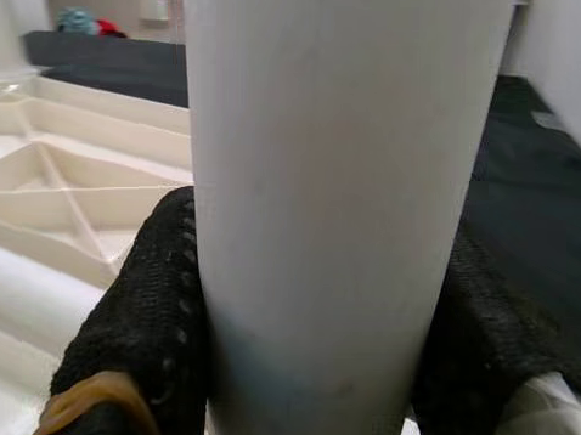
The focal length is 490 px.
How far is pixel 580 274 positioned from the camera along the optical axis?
1.124ft

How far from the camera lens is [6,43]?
0.456m

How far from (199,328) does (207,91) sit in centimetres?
3.0

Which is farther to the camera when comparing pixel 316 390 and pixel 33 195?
pixel 33 195

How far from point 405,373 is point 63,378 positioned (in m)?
0.042

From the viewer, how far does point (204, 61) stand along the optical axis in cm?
5.3

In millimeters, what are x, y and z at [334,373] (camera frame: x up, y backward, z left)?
(-19, -61, -5)

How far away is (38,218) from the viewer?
313 millimetres

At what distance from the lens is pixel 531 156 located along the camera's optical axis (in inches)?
19.11

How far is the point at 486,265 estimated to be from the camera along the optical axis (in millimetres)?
69

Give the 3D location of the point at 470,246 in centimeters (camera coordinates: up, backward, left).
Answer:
(-0.4, -7.2, -2.6)

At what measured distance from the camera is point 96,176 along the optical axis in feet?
1.230

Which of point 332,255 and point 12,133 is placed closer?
point 332,255

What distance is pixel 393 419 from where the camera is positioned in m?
0.071

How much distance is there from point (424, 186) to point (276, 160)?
0.053 feet

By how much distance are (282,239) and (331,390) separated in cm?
2.2

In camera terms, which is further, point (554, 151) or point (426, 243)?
point (554, 151)

